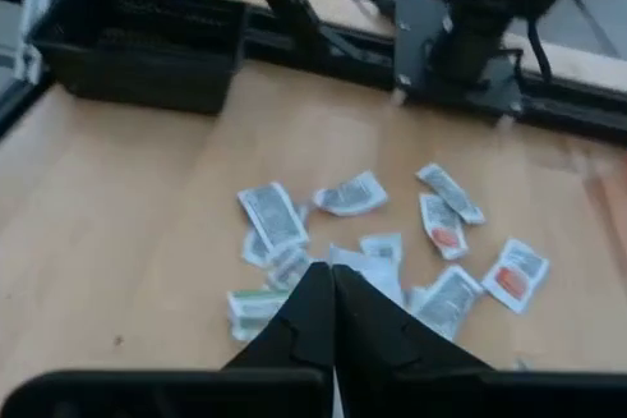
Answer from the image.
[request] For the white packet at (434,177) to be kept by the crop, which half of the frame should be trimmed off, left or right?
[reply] left
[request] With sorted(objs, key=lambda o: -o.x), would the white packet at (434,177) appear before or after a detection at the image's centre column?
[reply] before
